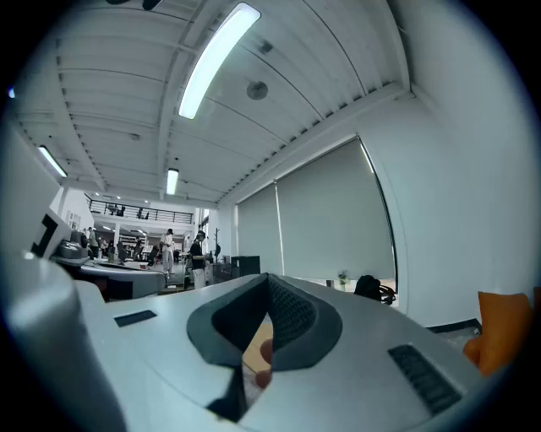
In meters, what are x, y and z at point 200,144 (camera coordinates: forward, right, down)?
(1.838, -1.178, -1.141)

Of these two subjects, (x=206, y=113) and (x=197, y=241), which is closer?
(x=206, y=113)

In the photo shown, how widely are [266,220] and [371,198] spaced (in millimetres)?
1977

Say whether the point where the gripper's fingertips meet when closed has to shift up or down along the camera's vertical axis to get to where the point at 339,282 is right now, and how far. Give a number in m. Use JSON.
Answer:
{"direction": "down", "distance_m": 0.819}

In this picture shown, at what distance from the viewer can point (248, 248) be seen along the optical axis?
316.7 centimetres

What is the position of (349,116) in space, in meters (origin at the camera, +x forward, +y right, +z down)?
(1.314, 1.063, -1.293)

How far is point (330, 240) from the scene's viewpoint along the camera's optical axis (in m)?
1.681

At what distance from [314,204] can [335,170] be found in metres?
0.611

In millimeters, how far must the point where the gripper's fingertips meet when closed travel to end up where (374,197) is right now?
1768

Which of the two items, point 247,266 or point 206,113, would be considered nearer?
point 206,113

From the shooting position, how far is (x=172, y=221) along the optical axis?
4688 millimetres

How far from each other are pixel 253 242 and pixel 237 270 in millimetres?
1067

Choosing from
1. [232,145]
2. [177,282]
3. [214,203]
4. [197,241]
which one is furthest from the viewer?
[214,203]

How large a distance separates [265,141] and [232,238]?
270.3 centimetres

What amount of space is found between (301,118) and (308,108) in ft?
0.623

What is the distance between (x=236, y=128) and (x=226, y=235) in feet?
9.814

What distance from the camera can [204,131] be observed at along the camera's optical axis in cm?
159.8

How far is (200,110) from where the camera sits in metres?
1.255

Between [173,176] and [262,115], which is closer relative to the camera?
[262,115]

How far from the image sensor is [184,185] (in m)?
2.965

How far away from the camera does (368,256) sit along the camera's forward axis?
4.160ft

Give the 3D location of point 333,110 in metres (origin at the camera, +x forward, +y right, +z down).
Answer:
(1.446, 0.910, -1.477)

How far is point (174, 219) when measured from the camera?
4675 mm

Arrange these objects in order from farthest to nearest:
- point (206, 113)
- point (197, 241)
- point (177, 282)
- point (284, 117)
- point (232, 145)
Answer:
point (177, 282) → point (197, 241) → point (232, 145) → point (284, 117) → point (206, 113)

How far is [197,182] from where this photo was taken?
297.1 centimetres

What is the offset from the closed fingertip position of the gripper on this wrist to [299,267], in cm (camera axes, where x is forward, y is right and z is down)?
(187.6, 48.5, 87.0)

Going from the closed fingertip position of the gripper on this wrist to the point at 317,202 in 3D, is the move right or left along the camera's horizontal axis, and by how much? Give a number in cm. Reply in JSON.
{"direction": "right", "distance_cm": 72.9}
